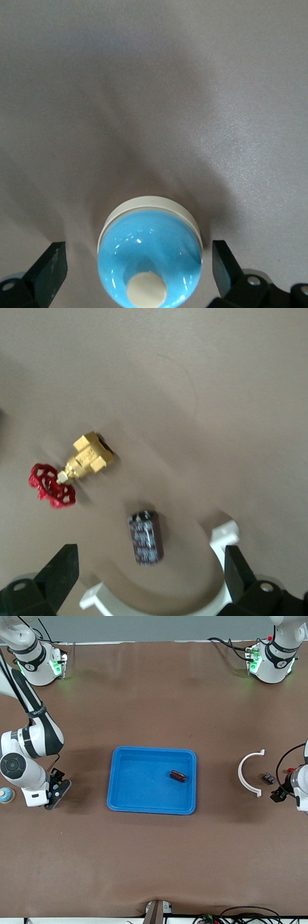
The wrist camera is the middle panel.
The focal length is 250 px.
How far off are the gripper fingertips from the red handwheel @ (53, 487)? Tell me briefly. 12.8 cm, roughly.
